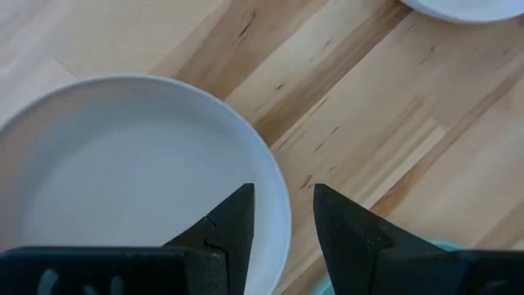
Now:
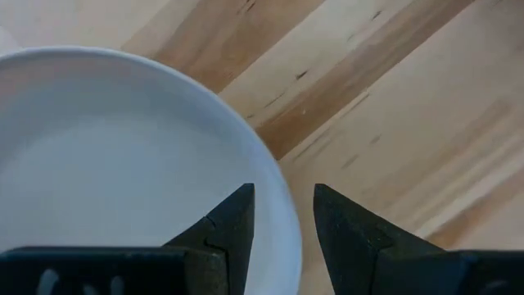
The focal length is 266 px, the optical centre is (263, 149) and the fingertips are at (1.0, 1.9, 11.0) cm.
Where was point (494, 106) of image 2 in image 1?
[413, 101]
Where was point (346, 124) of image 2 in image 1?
[314, 120]
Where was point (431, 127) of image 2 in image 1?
[372, 118]
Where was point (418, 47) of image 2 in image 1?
[358, 63]
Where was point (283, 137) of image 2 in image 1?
[269, 133]
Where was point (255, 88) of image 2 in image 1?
[248, 98]
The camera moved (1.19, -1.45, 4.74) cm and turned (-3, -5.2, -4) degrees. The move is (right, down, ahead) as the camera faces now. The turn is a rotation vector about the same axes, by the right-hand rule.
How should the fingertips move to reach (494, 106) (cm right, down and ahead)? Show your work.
In image 1: (413, 101)
Lens distortion: small
Corrected for the turn = (413, 101) rotated by (3, 5.2, 4) degrees = (452, 95)
Parallax in x = 452 - 494 = -42 px
Pixels from centre = 452 - 263 = 189 px
Depth = (focal length * move right - pixels from centre * move ahead) / parallax = (266 * 1.19 - 189 * 4.74) / (-42) = (316.54 - 895.86) / (-42) = -579.32 / (-42) = 13.8 cm
Right of the camera ~ 12.2 cm
Down from the camera ~ -2.3 cm
From the fingertips = (right, down, depth) - fingertips = (12.2, -2.3, 13.8) - (1.0, 1.9, 11.0) = (11.2, -4.2, 2.8) cm
Between the fingers? no
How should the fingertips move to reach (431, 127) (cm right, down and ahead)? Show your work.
In image 1: (372, 118)
Lens distortion: small
Corrected for the turn = (372, 118) rotated by (3, 5.2, 4) degrees = (405, 111)
Parallax in x = 405 - 431 = -26 px
Pixels from centre = 405 - 263 = 142 px
Depth = (focal length * move right - pixels from centre * move ahead) / parallax = (266 * 1.19 - 142 * 4.74) / (-26) = (316.54 - 673.08) / (-26) = -356.54 / (-26) = 13.7 cm
Right of the camera ~ 8.8 cm
Down from the camera ~ -1.2 cm
From the fingertips = (right, down, depth) - fingertips = (8.8, -1.2, 13.7) - (1.0, 1.9, 11.0) = (7.8, -3.1, 2.7) cm
Between the fingers? no
